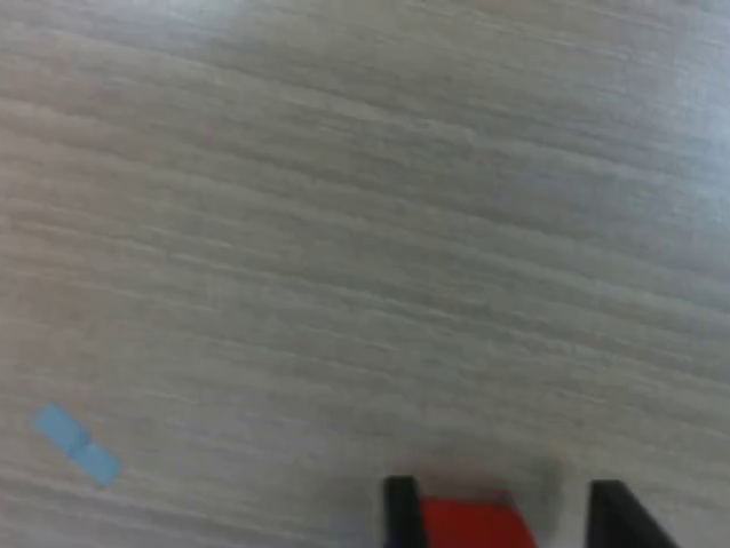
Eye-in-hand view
What's the depth of the spot at <714, 462> in this frame? I need it in cm. About 17 cm.
How far is the spot at <660, 308> from where the picture was taken? I need it in cm. About 16 cm.
Measure the spot at <522, 362> to the spot at <31, 327>, straight line. I need it in cm. About 11 cm.
Give the 3D distance separating the spot at <553, 79> and the spot at <714, 462>. I need it in cm. About 10 cm.
What depth does the camera see the spot at <553, 79> at? I need it in cm. About 16 cm.
Tell me how far into the scene the spot at <690, 97> sits, measured from the camera. I need it in cm. About 16 cm.
How far apart are the spot at <660, 308> and the spot at <690, 97> in real space, point to point? I need it in cm. About 5 cm.
Report the depth value at the spot at <31, 327>. I need it in cm. About 16 cm.
